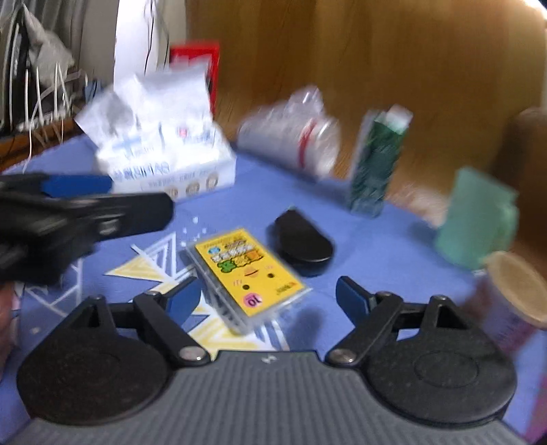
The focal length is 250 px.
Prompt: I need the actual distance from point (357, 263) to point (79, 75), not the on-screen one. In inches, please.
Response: Straight line: 34.3 inches.

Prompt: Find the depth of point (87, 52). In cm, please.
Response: About 57.6 centimeters.

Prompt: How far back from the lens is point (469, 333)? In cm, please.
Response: Depth: 5.2 centimeters.

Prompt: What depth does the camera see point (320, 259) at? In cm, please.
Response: Looks like 19.3 centimeters.

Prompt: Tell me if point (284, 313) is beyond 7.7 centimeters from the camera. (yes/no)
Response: Yes.

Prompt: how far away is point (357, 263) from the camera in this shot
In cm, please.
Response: Estimated at 21.9 centimeters.

